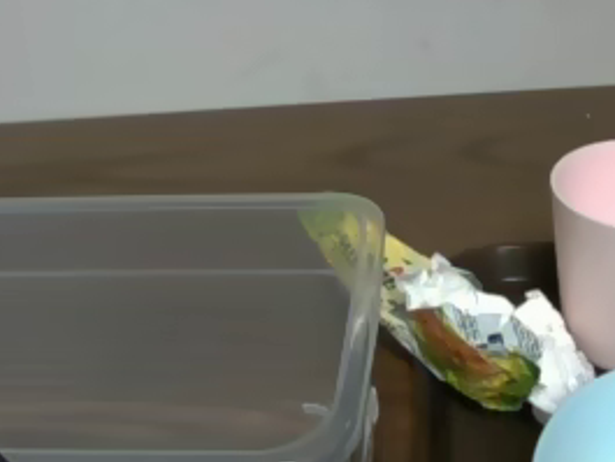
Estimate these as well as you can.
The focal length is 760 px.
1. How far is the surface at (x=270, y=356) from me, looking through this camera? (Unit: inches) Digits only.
13.1
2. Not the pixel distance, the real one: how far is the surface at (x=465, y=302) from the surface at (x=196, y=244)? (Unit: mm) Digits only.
110
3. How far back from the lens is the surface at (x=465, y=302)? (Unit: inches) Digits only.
11.6
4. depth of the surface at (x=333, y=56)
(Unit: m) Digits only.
0.595
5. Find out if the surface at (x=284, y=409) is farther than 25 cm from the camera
Yes.
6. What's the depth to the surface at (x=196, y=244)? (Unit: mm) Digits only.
308
